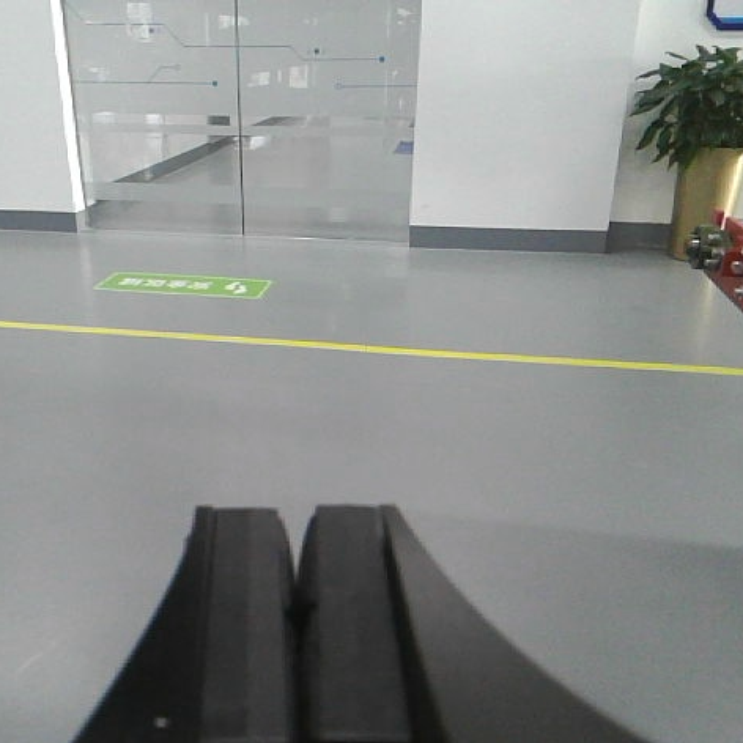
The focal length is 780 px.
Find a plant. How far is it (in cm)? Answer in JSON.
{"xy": [720, 98], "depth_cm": 324.8}
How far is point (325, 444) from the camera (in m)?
2.001
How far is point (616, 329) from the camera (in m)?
2.738
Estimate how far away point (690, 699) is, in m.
1.245
